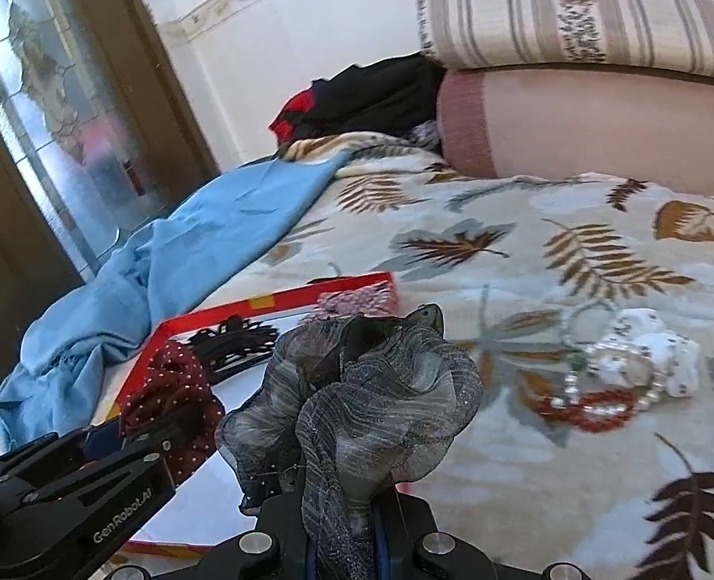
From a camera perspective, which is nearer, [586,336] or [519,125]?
[586,336]

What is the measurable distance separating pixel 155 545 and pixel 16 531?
0.534 ft

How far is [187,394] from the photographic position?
0.203m

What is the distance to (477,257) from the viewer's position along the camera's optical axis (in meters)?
0.422

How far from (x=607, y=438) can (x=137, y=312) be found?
0.519 metres

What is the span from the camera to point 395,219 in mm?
564

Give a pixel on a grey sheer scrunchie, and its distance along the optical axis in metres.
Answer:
(360,388), 0.097 metres

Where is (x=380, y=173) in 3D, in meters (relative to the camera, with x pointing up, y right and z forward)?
(0.203, 0.041, 0.701)

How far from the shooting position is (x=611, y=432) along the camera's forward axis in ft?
0.727

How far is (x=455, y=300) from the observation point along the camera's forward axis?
0.370 m

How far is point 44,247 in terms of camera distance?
2.834 ft

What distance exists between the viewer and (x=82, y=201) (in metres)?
0.957

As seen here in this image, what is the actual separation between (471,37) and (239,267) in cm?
49.2

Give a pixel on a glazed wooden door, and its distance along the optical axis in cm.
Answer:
[28,110], 77.4 cm

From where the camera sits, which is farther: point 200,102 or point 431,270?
point 200,102

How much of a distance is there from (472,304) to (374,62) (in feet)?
2.673

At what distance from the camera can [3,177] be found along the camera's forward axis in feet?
2.427

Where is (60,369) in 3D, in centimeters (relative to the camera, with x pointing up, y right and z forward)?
(-8.1, -34.7, 39.2)

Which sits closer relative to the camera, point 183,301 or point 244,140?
point 183,301
